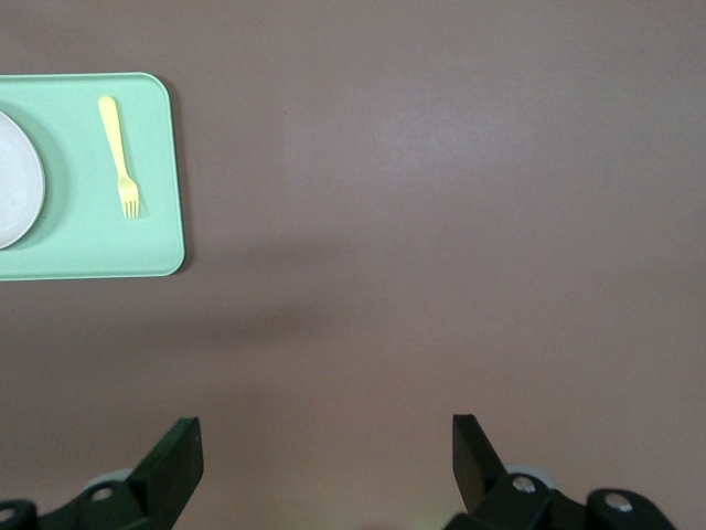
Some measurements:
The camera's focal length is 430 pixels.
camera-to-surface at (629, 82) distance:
0.551 m
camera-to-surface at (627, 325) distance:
0.616 m
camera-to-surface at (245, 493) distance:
0.669 m
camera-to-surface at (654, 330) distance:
0.618 m
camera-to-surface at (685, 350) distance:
0.624 m
